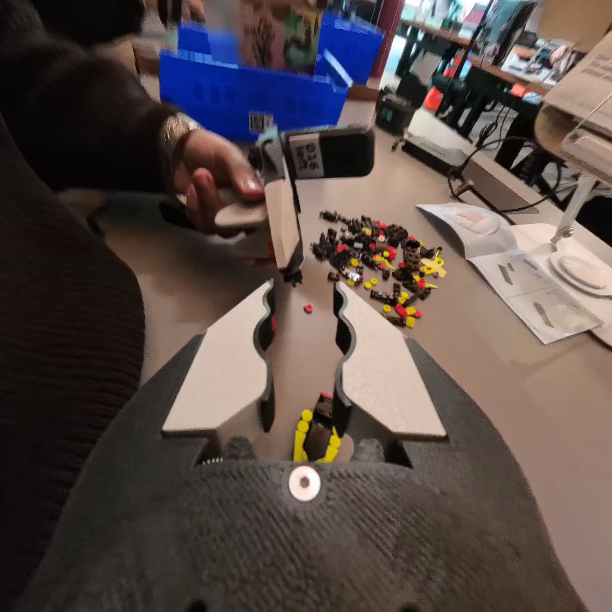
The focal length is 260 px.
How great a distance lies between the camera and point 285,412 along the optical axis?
197 millimetres

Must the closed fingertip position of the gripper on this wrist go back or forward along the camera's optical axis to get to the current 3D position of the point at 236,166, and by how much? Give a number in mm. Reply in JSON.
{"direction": "forward", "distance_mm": 57}

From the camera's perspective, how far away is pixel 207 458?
0.200 feet

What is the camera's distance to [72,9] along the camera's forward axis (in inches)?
24.76

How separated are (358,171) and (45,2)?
3.206 feet

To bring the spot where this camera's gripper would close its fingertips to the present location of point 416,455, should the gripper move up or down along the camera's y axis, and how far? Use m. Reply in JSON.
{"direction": "down", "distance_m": 0.048}

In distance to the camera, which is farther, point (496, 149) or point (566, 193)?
point (496, 149)

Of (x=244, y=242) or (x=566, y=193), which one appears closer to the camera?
(x=244, y=242)

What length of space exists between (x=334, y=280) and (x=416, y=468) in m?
0.242

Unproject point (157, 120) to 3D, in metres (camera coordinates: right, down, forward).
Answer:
(-0.142, -0.178, 0.245)

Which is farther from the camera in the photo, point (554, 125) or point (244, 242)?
point (554, 125)

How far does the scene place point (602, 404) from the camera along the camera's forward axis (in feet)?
0.821

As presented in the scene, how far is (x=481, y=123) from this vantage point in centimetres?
252.4

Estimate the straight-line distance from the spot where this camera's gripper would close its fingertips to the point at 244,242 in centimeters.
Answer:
8.8

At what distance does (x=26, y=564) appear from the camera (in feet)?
0.390

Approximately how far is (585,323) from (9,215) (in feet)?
1.819

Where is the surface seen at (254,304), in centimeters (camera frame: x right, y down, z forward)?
(-2.2, -0.1, 11.0)

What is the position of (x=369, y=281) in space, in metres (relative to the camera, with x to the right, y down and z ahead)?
(0.074, -0.028, 0.298)

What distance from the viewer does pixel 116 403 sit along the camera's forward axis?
0.167 metres

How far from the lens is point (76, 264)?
186mm

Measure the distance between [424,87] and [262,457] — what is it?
0.753m

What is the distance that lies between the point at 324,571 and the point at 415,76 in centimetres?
81.2

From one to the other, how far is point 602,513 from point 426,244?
0.986ft

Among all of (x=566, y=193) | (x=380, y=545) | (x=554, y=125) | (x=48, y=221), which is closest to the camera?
(x=380, y=545)

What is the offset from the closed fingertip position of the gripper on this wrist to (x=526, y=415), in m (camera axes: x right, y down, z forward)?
(0.197, 0.112, 0.077)

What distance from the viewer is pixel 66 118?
232 mm

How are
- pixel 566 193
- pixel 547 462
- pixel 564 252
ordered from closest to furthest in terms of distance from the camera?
pixel 547 462 < pixel 564 252 < pixel 566 193
